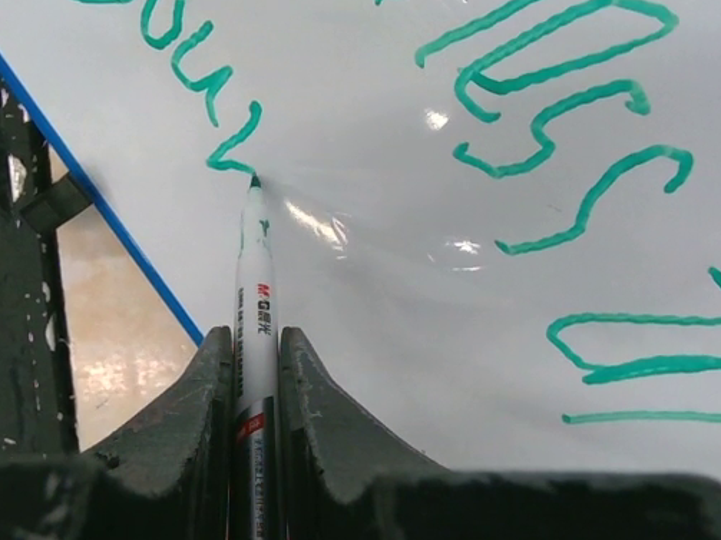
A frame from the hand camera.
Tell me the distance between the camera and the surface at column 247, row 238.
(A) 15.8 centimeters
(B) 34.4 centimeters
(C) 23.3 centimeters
(A) 15.8 centimeters
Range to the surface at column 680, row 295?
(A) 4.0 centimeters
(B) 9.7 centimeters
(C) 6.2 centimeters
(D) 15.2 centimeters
(D) 15.2 centimeters
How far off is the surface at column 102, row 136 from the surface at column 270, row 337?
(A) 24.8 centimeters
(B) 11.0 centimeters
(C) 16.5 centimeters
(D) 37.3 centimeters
(B) 11.0 centimeters
